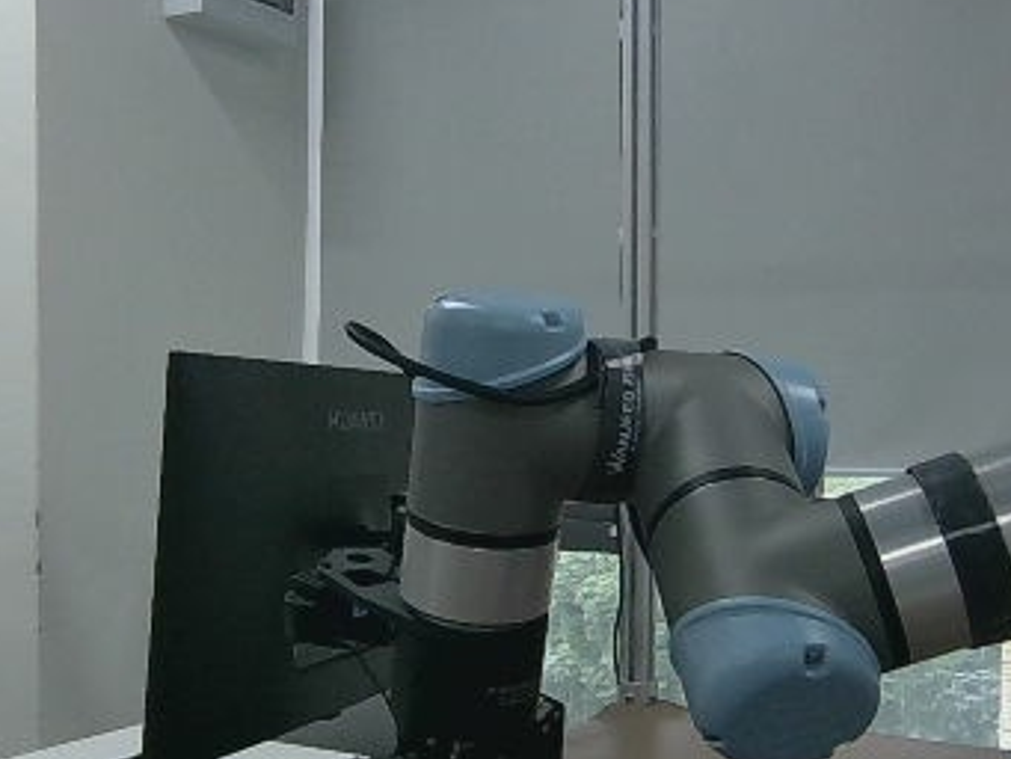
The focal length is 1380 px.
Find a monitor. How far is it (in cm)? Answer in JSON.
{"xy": [286, 452], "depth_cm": 115.5}
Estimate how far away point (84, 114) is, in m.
2.426
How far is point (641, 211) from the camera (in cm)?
143.1
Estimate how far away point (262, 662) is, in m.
1.142
